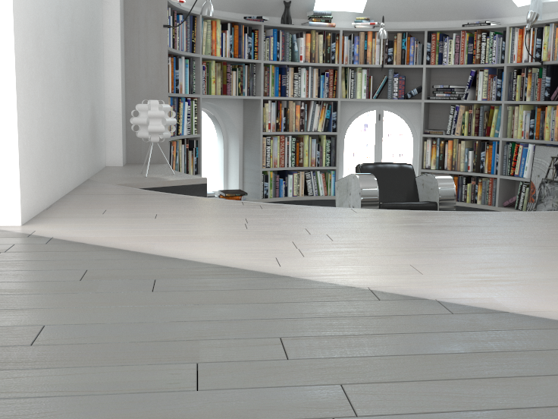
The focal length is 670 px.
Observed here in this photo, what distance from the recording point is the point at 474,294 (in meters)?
1.86

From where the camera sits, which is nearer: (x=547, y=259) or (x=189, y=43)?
(x=547, y=259)

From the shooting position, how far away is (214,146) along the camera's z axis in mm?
28716

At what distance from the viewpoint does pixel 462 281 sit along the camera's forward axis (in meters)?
1.99

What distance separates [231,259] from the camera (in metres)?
2.23

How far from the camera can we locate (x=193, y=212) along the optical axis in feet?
10.4

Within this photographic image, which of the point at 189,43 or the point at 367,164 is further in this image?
the point at 189,43

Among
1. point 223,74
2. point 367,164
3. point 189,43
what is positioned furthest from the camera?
point 223,74

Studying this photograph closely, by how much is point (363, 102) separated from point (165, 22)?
3078mm

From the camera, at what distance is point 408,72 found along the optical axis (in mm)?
7707

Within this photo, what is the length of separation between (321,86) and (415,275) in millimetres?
5701

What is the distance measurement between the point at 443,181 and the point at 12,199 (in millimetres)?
3633

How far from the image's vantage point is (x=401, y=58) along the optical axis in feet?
24.6

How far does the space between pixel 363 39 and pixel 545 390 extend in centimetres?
662

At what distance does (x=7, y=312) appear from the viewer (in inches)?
65.2

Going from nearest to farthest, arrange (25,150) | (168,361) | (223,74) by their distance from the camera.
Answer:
(168,361)
(25,150)
(223,74)

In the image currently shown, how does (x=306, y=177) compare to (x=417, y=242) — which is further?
(x=306, y=177)

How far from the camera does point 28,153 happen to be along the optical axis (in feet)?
9.52

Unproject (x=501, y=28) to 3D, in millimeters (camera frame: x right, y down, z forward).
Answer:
(2316, -1881, 6910)

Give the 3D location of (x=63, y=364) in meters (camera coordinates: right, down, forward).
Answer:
(-0.42, 0.30, 1.34)

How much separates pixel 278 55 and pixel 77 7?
11.3 feet

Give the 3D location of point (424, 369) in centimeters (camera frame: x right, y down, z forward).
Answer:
(29, 32, 133)

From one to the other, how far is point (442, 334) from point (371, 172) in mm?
4350
